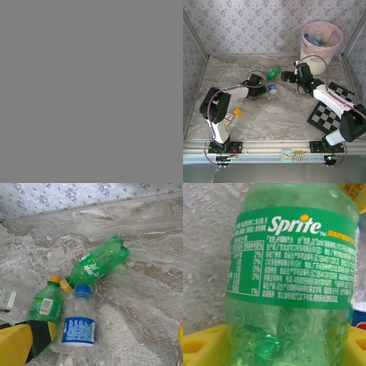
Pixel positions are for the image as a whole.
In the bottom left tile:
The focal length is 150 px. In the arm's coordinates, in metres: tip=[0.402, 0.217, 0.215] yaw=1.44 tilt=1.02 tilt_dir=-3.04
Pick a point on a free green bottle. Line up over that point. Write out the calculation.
Free green bottle: at (97, 260)
Going straight down, the gripper lands at: (146, 349)
Error right in the picture ≈ -0.061 m
Error up in the picture ≈ 0.155 m
Picture right, in the arm's axes = (cos(yaw), sin(yaw)) = (cos(1.44), sin(1.44)) = (0.130, 0.991)
Picture up, in the arm's axes = (-sin(yaw), cos(yaw)) = (-0.991, 0.130)
Move = error right × picture right + error up × picture up = -0.061 × (0.130, 0.991) + 0.155 × (-0.991, 0.130) = (-0.162, -0.040) m
New position = tip + move = (0.402, 0.217) + (-0.162, -0.040) = (0.240, 0.177) m
Distance to move = √((-0.162)² + (-0.040)²) = 0.167 m
Lined up before moving (within 0.02 m)? 0.167 ≥ 0.02, so no
